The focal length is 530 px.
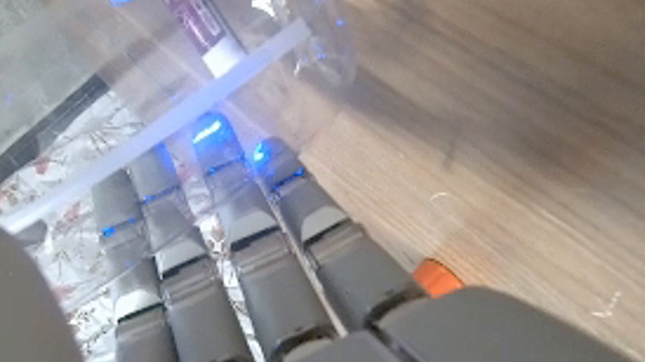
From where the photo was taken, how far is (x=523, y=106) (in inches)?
5.60

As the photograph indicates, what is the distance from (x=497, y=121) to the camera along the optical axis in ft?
0.503

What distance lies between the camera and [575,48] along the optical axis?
12.1 cm

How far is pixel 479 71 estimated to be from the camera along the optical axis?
146 mm

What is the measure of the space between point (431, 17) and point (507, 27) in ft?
0.069

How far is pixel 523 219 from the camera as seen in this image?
0.173 m

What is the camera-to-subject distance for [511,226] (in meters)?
0.181

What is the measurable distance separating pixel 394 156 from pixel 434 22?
0.230ft

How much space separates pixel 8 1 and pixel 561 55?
0.871m

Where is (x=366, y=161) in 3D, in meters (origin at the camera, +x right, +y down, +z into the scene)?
(0.016, -0.007, 0.234)

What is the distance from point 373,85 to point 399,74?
0.018 metres

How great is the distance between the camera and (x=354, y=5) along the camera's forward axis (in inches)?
6.60

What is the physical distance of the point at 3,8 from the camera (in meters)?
0.767

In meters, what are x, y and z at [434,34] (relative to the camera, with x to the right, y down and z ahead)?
(0.026, -0.033, 0.149)

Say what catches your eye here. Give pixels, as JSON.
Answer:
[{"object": "transparent bottle", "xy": [208, 15]}]
